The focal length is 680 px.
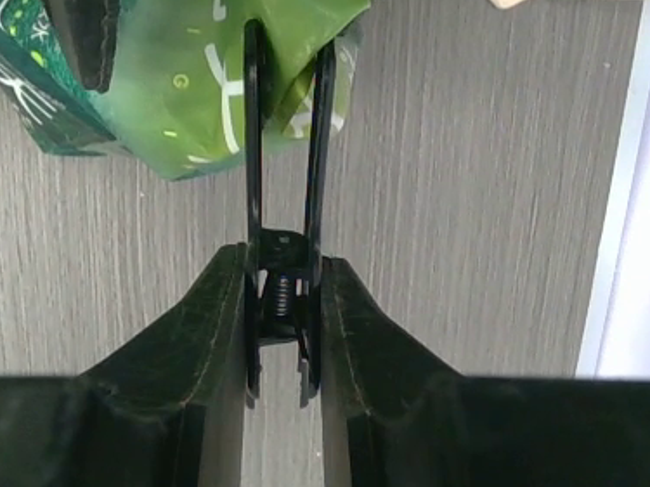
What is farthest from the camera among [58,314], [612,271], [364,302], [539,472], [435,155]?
[612,271]

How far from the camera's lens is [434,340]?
1.403ft

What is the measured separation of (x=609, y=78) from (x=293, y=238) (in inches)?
13.46

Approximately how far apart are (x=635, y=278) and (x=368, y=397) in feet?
1.488

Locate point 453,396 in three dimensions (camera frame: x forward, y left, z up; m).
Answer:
(0.036, -0.007, -0.008)

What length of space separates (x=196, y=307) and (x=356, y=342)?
28mm

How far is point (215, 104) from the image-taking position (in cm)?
16.1

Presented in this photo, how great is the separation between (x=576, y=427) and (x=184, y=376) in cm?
5.6

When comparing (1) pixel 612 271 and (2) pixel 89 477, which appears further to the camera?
(1) pixel 612 271

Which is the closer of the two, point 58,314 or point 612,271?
point 58,314

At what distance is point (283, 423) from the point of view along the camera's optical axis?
15.96 inches

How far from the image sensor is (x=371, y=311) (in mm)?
108

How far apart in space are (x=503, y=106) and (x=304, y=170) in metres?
0.125

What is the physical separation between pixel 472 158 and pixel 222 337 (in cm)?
31.9

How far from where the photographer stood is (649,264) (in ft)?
1.538

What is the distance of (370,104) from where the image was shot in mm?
356

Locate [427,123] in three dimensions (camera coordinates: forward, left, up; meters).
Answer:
(0.374, -0.056, 0.066)

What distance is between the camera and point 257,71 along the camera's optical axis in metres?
0.129

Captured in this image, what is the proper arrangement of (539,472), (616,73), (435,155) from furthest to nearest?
(616,73) → (435,155) → (539,472)

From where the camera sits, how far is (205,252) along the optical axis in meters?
0.349

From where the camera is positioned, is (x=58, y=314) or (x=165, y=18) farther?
(x=58, y=314)

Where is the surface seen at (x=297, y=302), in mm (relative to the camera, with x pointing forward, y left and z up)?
(138, 6, -12)

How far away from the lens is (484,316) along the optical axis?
43.7 centimetres
